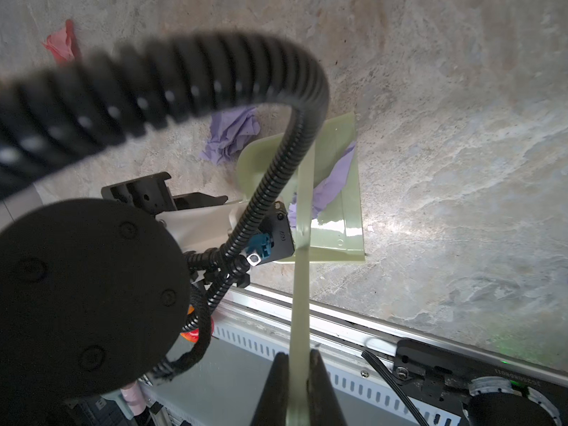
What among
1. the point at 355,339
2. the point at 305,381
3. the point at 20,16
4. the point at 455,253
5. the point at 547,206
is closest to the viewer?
the point at 305,381

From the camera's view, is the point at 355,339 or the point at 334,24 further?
the point at 355,339

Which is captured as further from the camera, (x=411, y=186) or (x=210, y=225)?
(x=411, y=186)

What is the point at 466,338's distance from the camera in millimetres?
223

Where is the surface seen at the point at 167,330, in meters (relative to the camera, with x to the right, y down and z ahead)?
(-0.046, 0.043, 0.093)

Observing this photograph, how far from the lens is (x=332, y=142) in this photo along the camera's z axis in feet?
0.722

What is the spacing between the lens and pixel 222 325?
1.294 ft

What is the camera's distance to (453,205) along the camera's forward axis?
192 millimetres

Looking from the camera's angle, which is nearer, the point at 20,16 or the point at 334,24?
the point at 334,24

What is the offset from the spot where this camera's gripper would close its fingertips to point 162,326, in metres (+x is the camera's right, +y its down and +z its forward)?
(-0.049, -0.016, 0.001)

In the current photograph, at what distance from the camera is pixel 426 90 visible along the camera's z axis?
179mm

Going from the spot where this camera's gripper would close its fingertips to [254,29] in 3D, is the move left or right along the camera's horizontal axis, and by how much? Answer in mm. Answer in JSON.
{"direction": "left", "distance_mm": 28}

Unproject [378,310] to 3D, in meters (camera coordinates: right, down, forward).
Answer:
(0.104, 0.102, 0.254)

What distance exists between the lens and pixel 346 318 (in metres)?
0.275

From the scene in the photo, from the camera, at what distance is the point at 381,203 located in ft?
0.715

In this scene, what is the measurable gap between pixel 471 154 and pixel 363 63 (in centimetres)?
10.5

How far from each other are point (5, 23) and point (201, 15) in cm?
37.8

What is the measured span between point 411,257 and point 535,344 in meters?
0.121

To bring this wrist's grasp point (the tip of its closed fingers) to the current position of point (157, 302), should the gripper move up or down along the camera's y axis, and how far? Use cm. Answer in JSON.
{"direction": "up", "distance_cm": 2.4}

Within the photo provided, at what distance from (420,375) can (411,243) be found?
141 millimetres

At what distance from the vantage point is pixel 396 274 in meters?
0.232

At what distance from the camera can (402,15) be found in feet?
0.569

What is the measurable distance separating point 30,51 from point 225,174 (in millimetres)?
368

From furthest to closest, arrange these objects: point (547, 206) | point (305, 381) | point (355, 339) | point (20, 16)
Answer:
point (20, 16) > point (355, 339) > point (547, 206) > point (305, 381)

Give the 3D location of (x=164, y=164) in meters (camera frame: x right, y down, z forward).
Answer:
(-0.163, -0.061, 0.338)

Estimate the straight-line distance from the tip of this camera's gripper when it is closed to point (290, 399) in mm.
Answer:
19

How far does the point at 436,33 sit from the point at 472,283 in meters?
0.186
